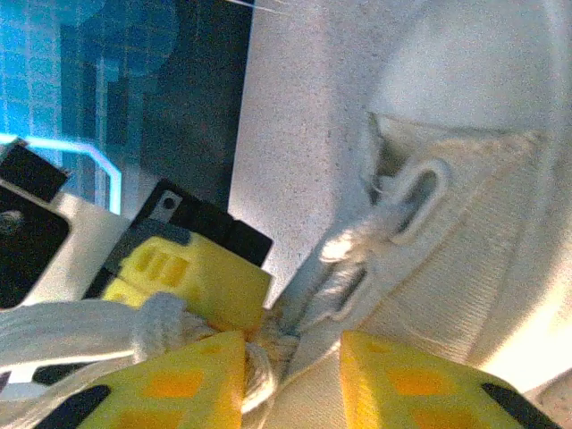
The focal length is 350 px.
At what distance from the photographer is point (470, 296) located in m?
0.079

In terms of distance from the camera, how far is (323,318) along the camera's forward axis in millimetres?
108

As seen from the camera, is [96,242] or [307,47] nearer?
[96,242]

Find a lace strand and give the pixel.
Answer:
[259, 375]

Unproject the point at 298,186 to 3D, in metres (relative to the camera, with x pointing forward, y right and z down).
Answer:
(0.320, 0.010, -0.029)

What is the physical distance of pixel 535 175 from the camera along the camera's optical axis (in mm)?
69

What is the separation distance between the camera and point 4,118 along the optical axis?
581 millimetres

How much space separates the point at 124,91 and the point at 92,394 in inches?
26.15

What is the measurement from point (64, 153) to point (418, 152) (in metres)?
0.694

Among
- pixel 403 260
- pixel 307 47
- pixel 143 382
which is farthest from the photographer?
pixel 307 47

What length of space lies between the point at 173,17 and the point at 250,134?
0.899 feet

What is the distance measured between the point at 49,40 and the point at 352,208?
67.0 centimetres

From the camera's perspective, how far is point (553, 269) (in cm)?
7.0

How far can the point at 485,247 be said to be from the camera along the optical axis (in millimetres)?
76

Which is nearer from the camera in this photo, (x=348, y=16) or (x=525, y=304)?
(x=525, y=304)

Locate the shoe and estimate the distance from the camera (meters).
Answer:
[474, 249], 0.077 meters

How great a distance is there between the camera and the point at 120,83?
61.3 centimetres

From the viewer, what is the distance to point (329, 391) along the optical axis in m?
0.102

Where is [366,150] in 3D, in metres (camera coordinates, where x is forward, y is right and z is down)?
(0.116, 0.026, -0.022)
